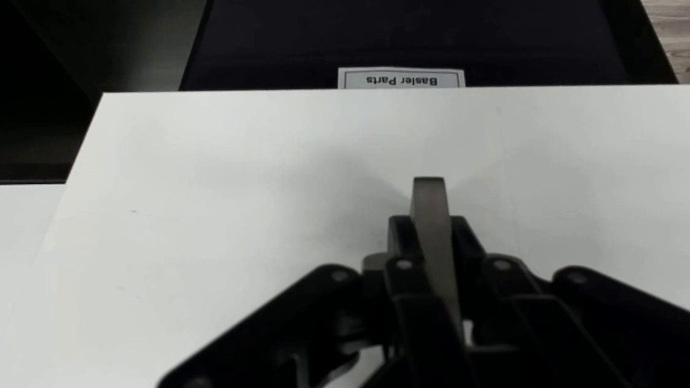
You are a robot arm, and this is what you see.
<question>Does the surface at 225,32 appear closer to the camera than the surface at 194,277 in this picture?</question>
<answer>no</answer>
<question>Does the surface at 151,15 appear closer to the camera than the surface at 225,52 in this picture?</question>
<answer>no</answer>
<question>Does the surface at 324,377 appear closer to the camera than the surface at 47,172 in this picture?</question>
<answer>yes</answer>
<question>Range to the surface at 506,162? Give it in cm. Reply in plain English.</question>
<answer>Along the camera's viewing axis, the surface at 506,162 is 22.7 centimeters out.</answer>
